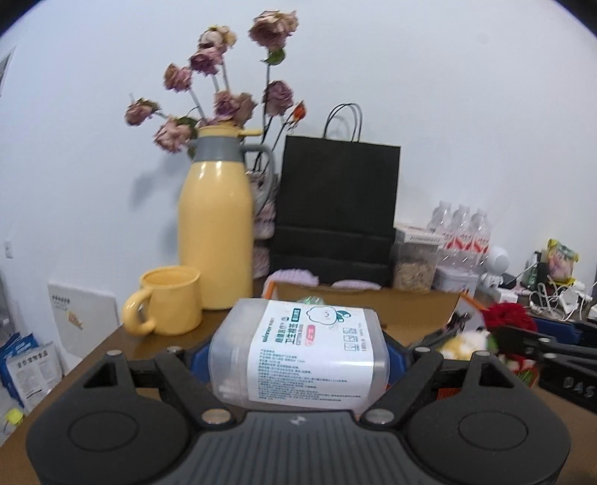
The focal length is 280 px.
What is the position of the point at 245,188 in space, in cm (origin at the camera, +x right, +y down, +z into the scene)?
(-8.8, -9.1, 45.4)

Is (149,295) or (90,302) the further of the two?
(90,302)

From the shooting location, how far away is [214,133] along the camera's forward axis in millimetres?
419

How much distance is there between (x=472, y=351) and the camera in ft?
0.83

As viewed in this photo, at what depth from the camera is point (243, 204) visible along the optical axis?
17.61 inches

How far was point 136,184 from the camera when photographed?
69.3 cm

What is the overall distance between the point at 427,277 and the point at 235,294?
16.36 inches

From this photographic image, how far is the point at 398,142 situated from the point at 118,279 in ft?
2.98

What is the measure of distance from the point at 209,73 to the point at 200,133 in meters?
0.14

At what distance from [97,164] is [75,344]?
739 millimetres

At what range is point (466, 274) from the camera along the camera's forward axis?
22.27 inches

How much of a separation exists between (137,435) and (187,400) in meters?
0.02

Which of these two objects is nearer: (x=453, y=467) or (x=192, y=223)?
(x=453, y=467)

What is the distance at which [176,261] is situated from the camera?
0.73m

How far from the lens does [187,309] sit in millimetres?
364

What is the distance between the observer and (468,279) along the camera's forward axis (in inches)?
21.94

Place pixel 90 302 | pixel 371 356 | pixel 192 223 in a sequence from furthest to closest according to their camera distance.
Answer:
pixel 90 302, pixel 192 223, pixel 371 356

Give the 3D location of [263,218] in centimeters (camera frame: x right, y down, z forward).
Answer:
(-7.3, -5.2, 58.4)

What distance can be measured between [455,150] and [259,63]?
0.56 metres

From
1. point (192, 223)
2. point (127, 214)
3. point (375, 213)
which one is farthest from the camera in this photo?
point (127, 214)

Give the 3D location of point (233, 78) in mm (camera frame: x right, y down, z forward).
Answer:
(-168, -436, 624)

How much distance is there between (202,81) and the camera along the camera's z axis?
0.63 meters

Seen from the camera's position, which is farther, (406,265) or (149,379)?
(406,265)
